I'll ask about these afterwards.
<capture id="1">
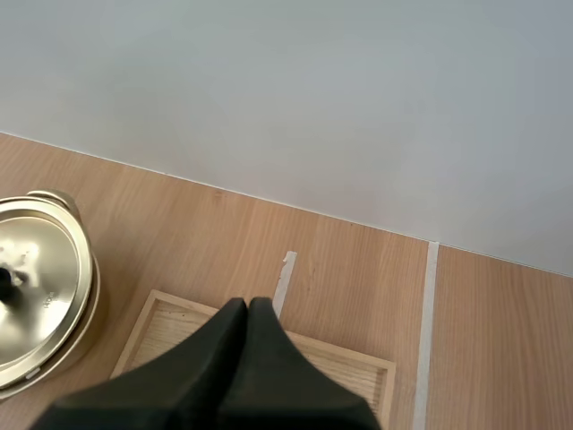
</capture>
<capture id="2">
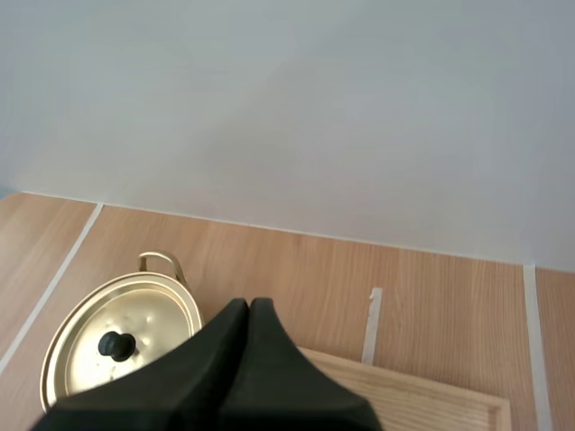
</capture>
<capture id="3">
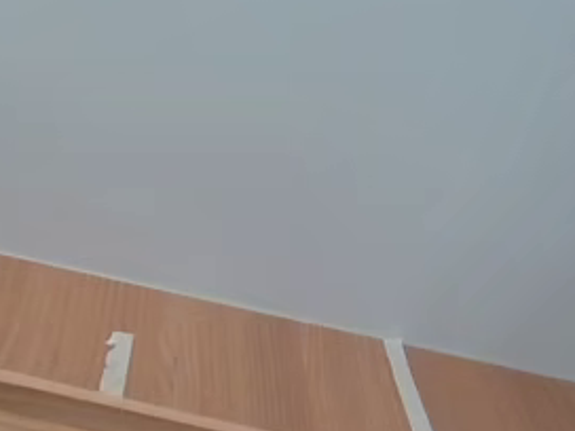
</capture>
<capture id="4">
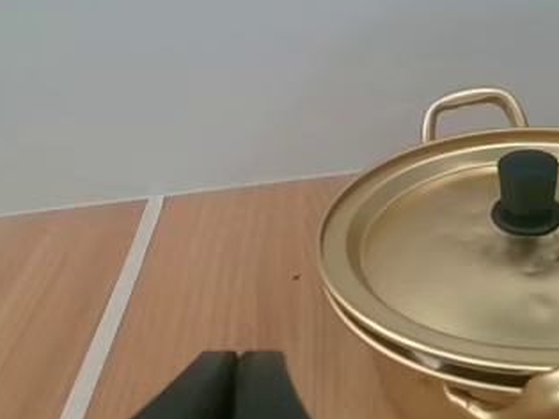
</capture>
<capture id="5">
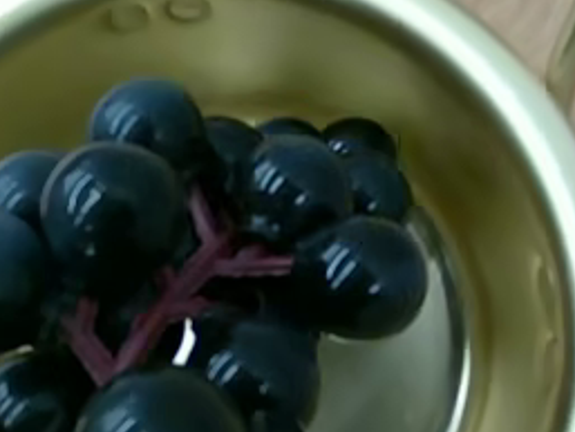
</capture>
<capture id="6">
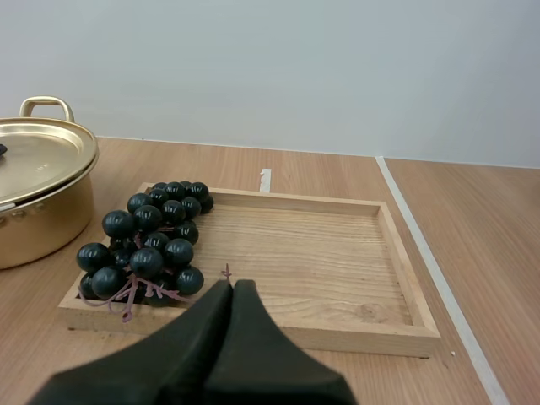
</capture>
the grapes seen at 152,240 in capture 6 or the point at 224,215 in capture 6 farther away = the point at 224,215 in capture 6
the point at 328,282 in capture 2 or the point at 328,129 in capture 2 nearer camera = the point at 328,129 in capture 2
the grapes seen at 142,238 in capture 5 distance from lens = 124 mm
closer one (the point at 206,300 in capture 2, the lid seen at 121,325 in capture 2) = the lid seen at 121,325 in capture 2
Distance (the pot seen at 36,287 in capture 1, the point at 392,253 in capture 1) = 368 mm
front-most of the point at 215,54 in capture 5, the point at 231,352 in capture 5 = the point at 231,352 in capture 5
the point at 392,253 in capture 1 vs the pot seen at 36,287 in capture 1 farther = the point at 392,253 in capture 1
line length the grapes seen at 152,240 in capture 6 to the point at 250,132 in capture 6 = 274 mm
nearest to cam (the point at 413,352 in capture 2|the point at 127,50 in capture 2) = the point at 127,50 in capture 2
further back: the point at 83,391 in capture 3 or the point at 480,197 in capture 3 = the point at 480,197 in capture 3
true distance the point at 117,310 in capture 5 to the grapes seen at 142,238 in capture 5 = 14 mm
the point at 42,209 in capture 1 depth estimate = 331 mm
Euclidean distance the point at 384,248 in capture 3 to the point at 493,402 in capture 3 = 109 mm
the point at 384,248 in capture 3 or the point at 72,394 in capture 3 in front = the point at 72,394 in capture 3
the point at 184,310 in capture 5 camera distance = 132 mm
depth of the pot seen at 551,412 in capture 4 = 185 mm
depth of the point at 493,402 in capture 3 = 487 mm
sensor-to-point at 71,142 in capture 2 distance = 427 mm
